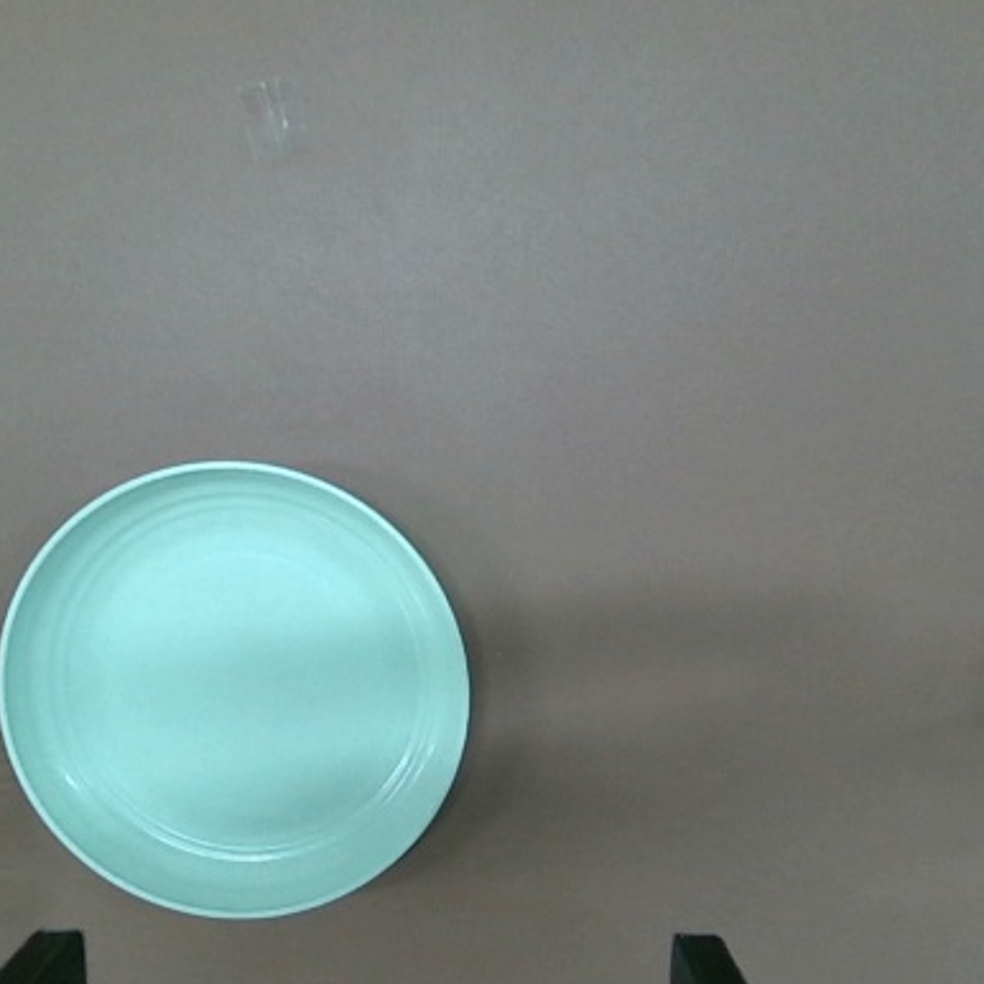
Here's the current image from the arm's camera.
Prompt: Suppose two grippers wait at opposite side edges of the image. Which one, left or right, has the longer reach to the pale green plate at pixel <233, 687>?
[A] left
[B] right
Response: [B]

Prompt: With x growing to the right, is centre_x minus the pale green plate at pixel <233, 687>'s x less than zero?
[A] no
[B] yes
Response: [A]

